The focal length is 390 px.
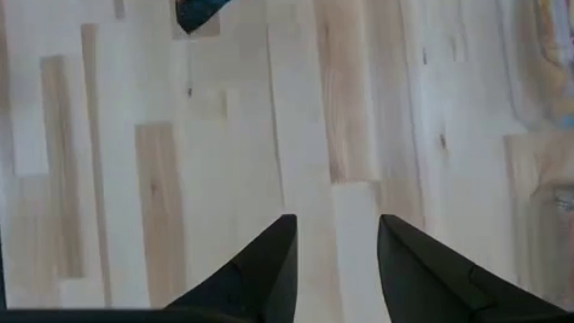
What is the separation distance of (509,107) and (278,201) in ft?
0.731

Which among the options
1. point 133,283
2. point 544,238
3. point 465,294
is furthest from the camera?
point 133,283

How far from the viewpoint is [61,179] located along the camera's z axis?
0.374 metres

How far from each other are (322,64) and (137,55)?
0.174m

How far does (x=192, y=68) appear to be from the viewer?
1.199 feet

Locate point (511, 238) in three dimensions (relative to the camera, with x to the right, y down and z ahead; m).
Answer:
(0.199, 0.069, 0.330)

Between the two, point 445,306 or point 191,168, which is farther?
point 191,168

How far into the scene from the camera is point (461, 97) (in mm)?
338

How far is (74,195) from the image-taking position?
37.3 centimetres

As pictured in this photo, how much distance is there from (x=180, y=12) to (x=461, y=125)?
250 millimetres

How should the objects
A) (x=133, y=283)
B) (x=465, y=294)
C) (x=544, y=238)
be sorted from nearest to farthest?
(x=465, y=294)
(x=544, y=238)
(x=133, y=283)

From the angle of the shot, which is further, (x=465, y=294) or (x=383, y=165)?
(x=383, y=165)

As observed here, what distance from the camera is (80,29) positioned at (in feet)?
1.239

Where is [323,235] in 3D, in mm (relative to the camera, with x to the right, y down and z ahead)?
(33, 66, 348)

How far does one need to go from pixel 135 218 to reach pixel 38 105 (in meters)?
0.143

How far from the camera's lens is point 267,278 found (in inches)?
2.64

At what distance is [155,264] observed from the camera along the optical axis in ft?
1.190

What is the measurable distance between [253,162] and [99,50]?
181mm

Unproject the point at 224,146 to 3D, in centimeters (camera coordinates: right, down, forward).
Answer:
(-5.7, -1.3, 36.0)

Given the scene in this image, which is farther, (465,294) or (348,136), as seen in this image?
(348,136)

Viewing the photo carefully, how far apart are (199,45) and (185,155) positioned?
103 mm

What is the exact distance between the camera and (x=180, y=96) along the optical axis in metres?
0.366

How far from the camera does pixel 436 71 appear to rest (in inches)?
13.44
